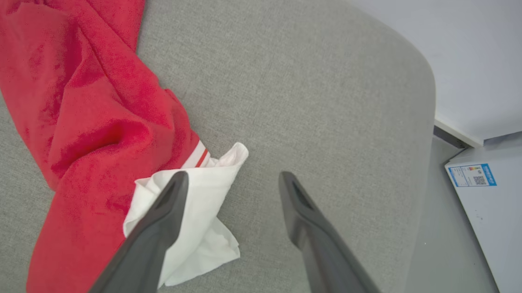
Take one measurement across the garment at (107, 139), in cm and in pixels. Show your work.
Actual size ≈ 13.0 cm
Edge pixels: (31, 153), (190, 125)
Size in the image = √((190 − 31)² + (153 − 125)²) = 161 px
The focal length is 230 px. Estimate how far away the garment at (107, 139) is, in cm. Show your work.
Distance = focal length × actual size / size in the image = 230 × 13.0 / 161 = 18.6 cm
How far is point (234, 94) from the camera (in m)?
0.244
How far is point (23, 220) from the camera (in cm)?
19.4
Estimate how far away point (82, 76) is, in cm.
18.4
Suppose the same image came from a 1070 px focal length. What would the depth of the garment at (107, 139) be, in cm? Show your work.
Distance = focal length × actual size / size in the image = 1070 × 13.0 / 161 = 86.4 cm
